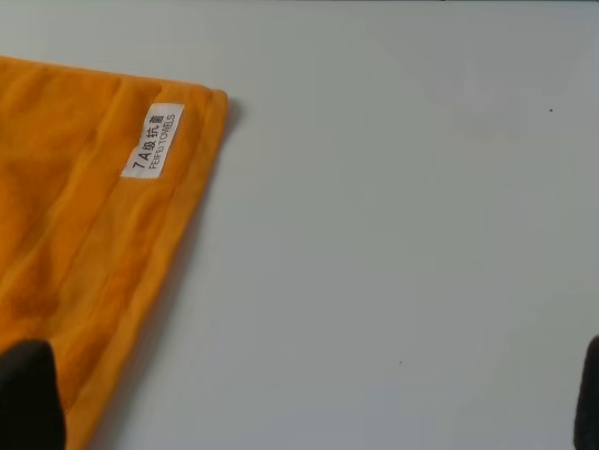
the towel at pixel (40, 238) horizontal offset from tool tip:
Left 6.3 inches
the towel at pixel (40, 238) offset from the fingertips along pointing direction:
11.7 inches
